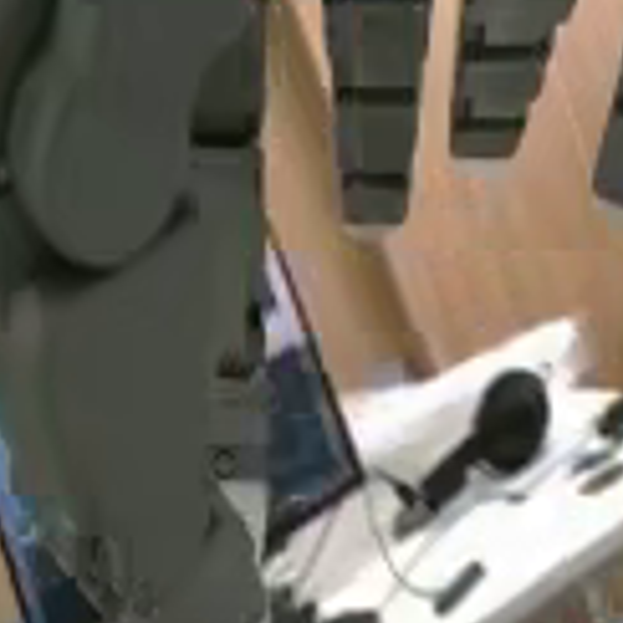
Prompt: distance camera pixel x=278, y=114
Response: 9.3 feet

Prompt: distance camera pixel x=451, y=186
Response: 8.6 feet

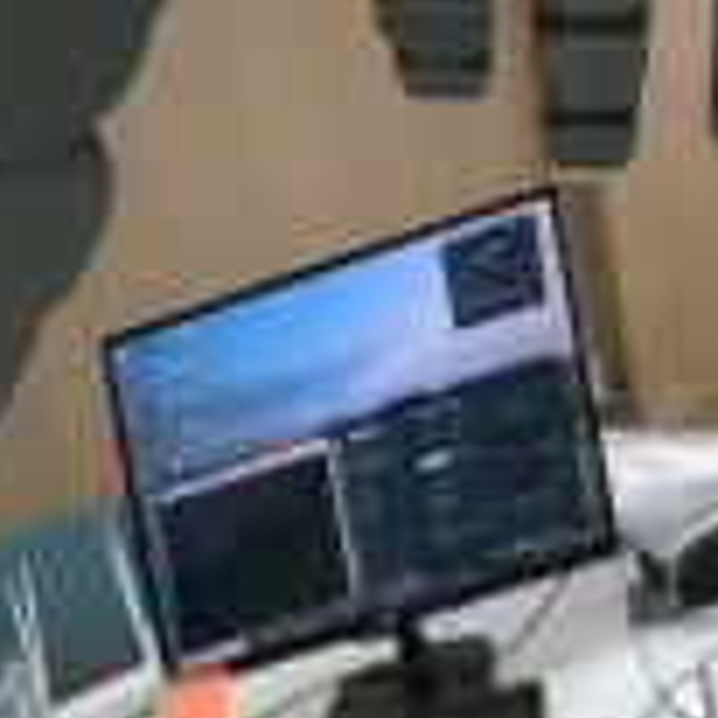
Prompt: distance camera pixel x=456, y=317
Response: 3.6 feet

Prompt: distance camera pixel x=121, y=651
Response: 8.3 feet

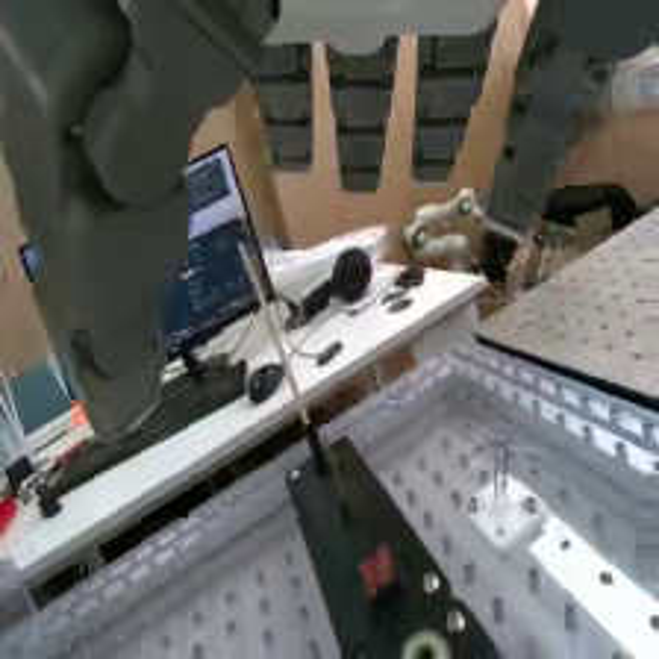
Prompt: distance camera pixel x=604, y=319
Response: 1.3 feet

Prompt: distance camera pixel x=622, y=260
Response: 1.6 feet

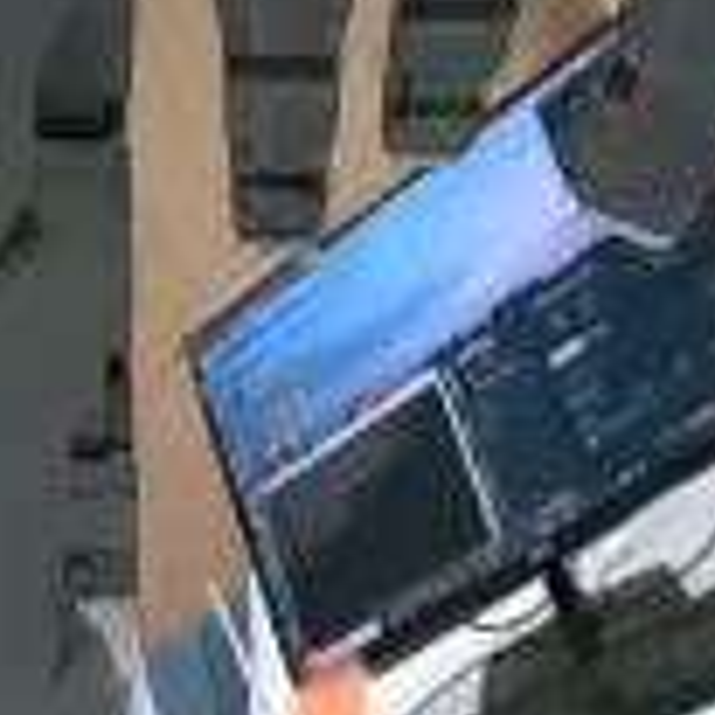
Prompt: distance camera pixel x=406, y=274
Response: 3.2 feet

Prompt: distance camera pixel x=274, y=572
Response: 3.3 feet

